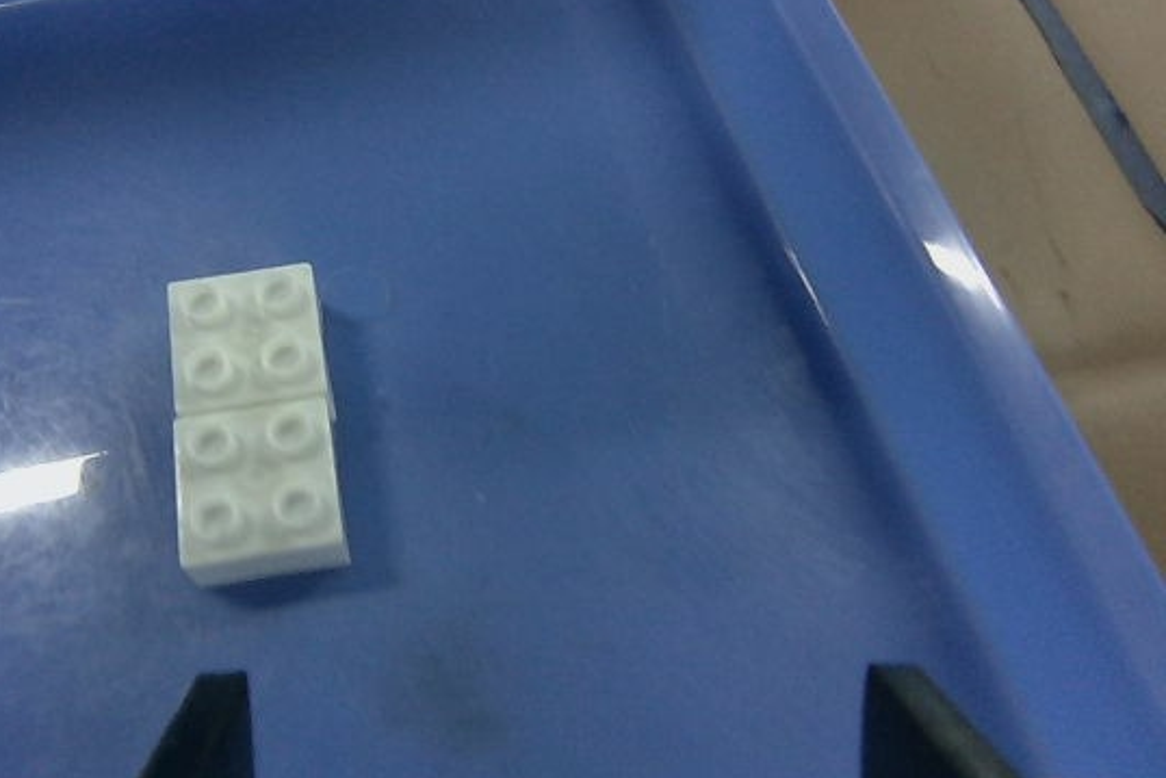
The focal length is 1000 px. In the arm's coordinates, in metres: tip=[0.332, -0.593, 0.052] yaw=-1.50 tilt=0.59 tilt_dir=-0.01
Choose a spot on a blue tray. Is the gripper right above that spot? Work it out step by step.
Blue tray: pixel (705, 436)
Where the gripper would land: (527, 736)
Error right in the image ≈ 0.044 m
Error up in the image ≈ 0.063 m
Image right, in the arm's axes = (cos(yaw), sin(yaw)) = (cos(-1.50), sin(-1.50)) = (0.071, -0.997)
Image up, in the arm's axes = (-sin(yaw), cos(yaw)) = (0.997, 0.071)
Move = error right * image right + error up * image up = 0.044 * (0.071, -0.997) + 0.063 * (0.997, 0.071) = (0.066, -0.039) m
Goal = tip + move = (0.332, -0.593) + (0.066, -0.039) = (0.398, -0.632) m
Length of the move = sqrt(0.066^2 + (-0.039)^2) = 0.077 m
Lined up (within 0.02 m)? 0.077 >= 0.02, so no
